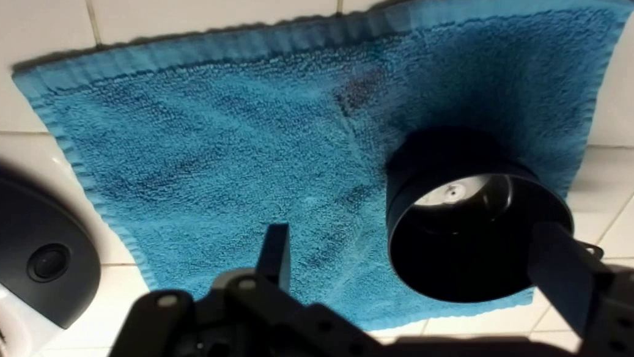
Verify: the point at (x=529, y=79) has smaller depth from the camera than the point at (x=193, y=242).
yes

Tell me the distance between the blue towel at (x=225, y=162) and the point at (x=529, y=79).
~6.6 in

Estimate how far from the lens the blue towel at (x=225, y=162) is.
~10.0 in

Find the distance between the point at (x=552, y=166) and the camera.
~10.6 in

How far does the camera sit from the point at (x=88, y=32)?
~8.2 in

